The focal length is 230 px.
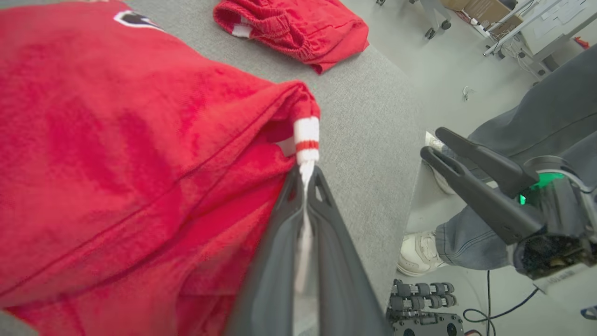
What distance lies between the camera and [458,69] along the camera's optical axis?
142.2 centimetres

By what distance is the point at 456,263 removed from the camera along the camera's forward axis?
0.56 meters

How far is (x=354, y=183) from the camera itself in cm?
21.5

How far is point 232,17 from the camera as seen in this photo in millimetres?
221

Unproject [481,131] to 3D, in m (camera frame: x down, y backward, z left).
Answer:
(-0.090, -0.639, -0.526)

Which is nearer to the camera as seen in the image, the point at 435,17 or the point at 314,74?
the point at 314,74

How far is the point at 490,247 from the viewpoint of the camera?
19.84 inches

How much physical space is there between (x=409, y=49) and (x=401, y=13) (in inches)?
15.95

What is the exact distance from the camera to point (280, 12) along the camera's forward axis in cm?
21.1

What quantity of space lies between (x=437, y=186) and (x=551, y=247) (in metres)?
0.78

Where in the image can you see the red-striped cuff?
[307,139]

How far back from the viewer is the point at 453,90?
49.97 inches

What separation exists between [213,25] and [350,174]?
201 millimetres

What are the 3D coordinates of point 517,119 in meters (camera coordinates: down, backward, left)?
(-0.106, -0.534, -0.535)

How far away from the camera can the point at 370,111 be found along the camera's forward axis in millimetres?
273

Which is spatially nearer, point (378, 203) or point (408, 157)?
point (378, 203)

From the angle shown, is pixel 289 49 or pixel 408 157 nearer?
pixel 289 49

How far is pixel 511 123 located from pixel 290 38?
24.98 inches
